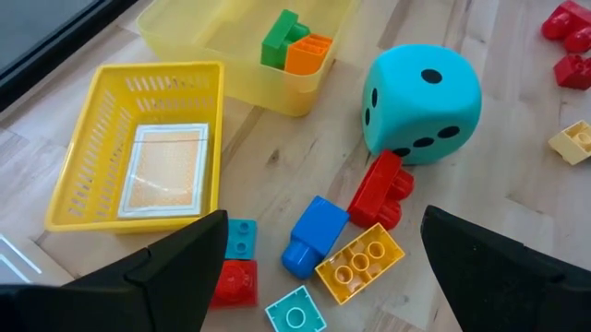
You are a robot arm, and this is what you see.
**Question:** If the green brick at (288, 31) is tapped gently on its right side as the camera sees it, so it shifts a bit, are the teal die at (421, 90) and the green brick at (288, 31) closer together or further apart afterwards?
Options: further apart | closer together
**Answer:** further apart

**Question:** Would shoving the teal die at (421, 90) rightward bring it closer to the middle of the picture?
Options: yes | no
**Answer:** no

